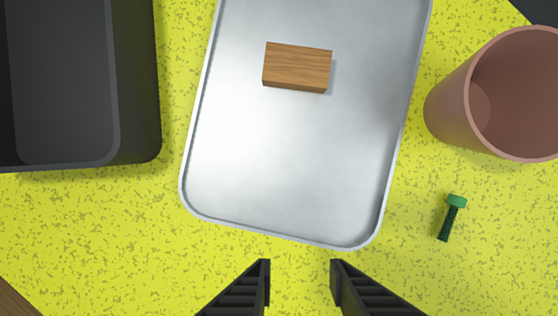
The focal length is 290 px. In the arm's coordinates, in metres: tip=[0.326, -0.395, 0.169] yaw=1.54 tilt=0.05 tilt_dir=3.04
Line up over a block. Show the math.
Block: at (296, 68)
Going straight down, the gripper lands at: (288, 212)
Error right in the image ≈ 0.005 m
Error up in the image ≈ 0.127 m
Image right, in the arm's axes = (cos(yaw), sin(yaw)) = (cos(1.54), sin(1.54)) = (0.031, 1.000)
Image up, in the arm's axes = (-sin(yaw), cos(yaw)) = (-1.000, 0.031)
Move = error right × image right + error up × image up = 0.005 × (0.031, 1.000) + 0.127 × (-1.000, 0.031) = (-0.127, 0.009) m
New position = tip + move = (0.326, -0.395) + (-0.127, 0.009) = (0.199, -0.386) m
Distance to move = √((-0.127)² + 0.009²) = 0.127 m
Lined up before the move (within 0.02 m)? 0.127 ≥ 0.02, so no
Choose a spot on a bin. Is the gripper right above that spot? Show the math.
Bin: at (76, 85)
Going straight down, the gripper lands at: (288, 212)
Error right in the image ≈ -0.196 m
Error up in the image ≈ 0.118 m
Image right, in the arm's axes = (cos(yaw), sin(yaw)) = (cos(1.54), sin(1.54)) = (0.031, 1.000)
Image up, in the arm's axes = (-sin(yaw), cos(yaw)) = (-1.000, 0.031)
Move = error right × image right + error up × image up = -0.196 × (0.031, 1.000) + 0.118 × (-1.000, 0.031) = (-0.124, -0.192) m
New position = tip + move = (0.326, -0.395) + (-0.124, -0.192) = (0.202, -0.587) m
Distance to move = √((-0.124)² + (-0.192)²) = 0.229 m
Lined up (within 0.02 m)? 0.229 ≥ 0.02, so no
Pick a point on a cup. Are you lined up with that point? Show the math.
Cup: at (502, 98)
Going straight down, the gripper lands at: (288, 212)
Error right in the image ≈ 0.187 m
Error up in the image ≈ 0.104 m
Image right, in the arm's axes = (cos(yaw), sin(yaw)) = (cos(1.54), sin(1.54)) = (0.031, 1.000)
Image up, in the arm's axes = (-sin(yaw), cos(yaw)) = (-1.000, 0.031)
Move = error right × image right + error up × image up = 0.187 × (0.031, 1.000) + 0.104 × (-1.000, 0.031) = (-0.098, 0.190) m
New position = tip + move = (0.326, -0.395) + (-0.098, 0.190) = (0.228, -0.205) m
Distance to move = √((-0.098)² + 0.190²) = 0.214 m
Lined up (within 0.02 m)? 0.214 ≥ 0.02, so no
